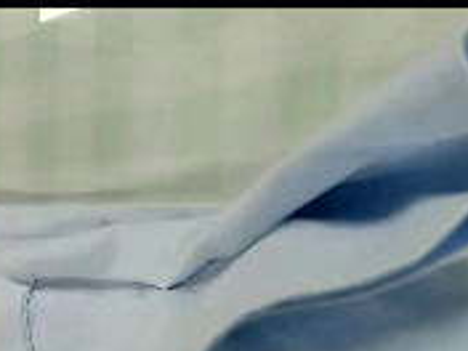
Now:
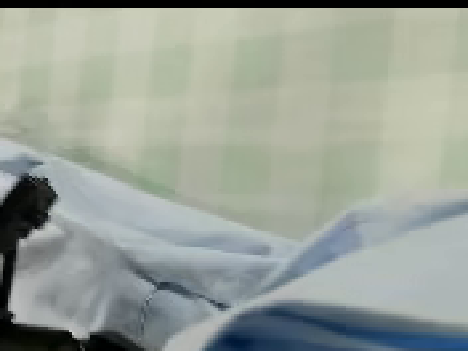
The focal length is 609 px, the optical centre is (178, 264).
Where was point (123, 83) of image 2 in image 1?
[70, 150]
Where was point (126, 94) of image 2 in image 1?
[73, 162]
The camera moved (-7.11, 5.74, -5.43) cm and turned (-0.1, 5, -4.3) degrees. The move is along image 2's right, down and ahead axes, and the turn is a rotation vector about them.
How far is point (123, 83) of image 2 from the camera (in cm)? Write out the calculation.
Same point in image 1: (70, 150)
Lens distortion: small
With the camera's turn undone = (70, 150) rotated by (0.1, -5, 4.3) degrees = (23, 137)
Shift in x = 23 - 123 = -100 px
Pixels from centre = 23 - 178 = -155 px
Depth = (focal length * move right - pixels from centre * move ahead) / shift = (609 * (-7.11) - (-155) * (-5.43)) / (-100) = (-4329.99 - 841.65) / (-100) = -5171.64 / (-100) = 51.7 cm
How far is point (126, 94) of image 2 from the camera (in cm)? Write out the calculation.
Same point in image 1: (73, 162)
Lens distortion: small
With the camera's turn undone = (73, 162) rotated by (0.1, -5, 4.3) degrees = (26, 149)
Shift in x = 26 - 126 = -100 px
Pixels from centre = 26 - 178 = -152 px
Depth = (focal length * move right - pixels from centre * move ahead) / shift = (609 * (-7.11) - (-152) * (-5.43)) / (-100) = (-4329.99 - 825.36) / (-100) = -5155.35 / (-100) = 51.6 cm
